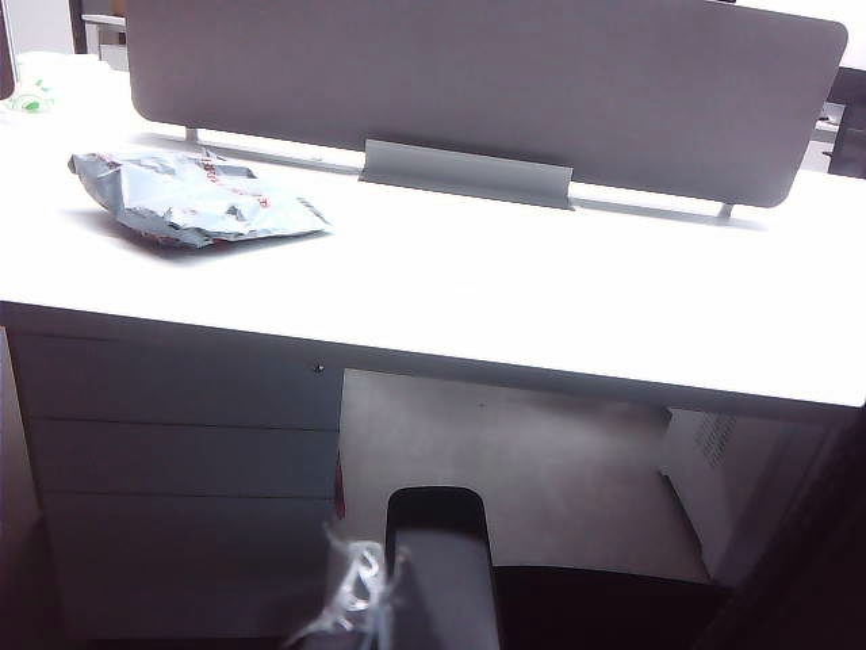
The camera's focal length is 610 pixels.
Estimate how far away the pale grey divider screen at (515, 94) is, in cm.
106.4
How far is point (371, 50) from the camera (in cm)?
104.4
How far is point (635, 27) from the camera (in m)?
1.012
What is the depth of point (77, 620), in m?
1.051
